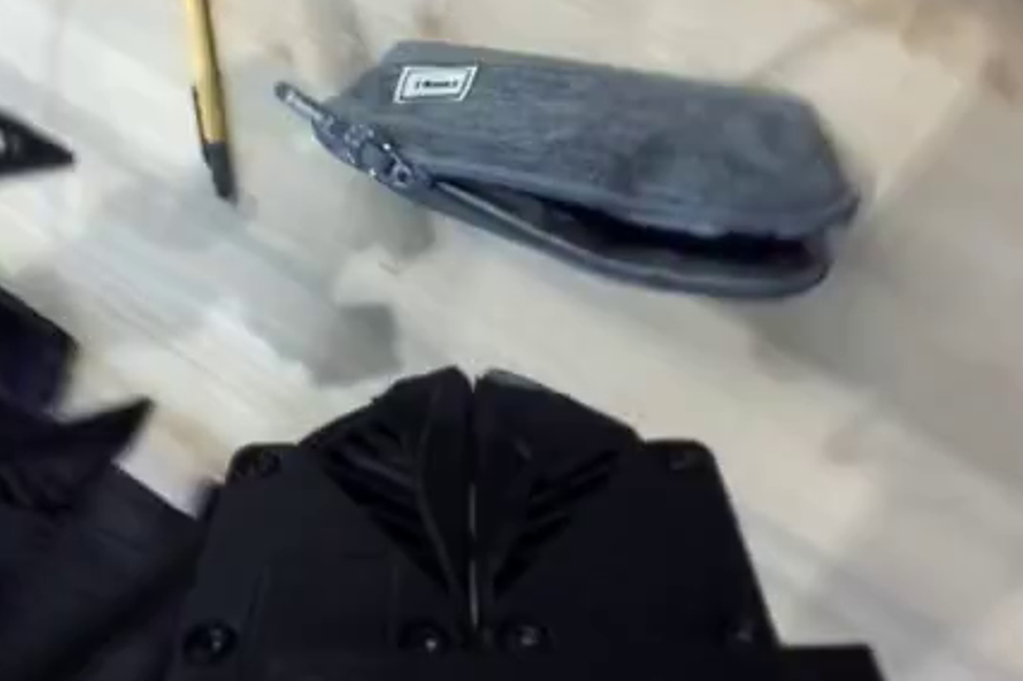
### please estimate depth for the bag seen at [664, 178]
339 mm

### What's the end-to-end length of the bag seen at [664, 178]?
226 mm

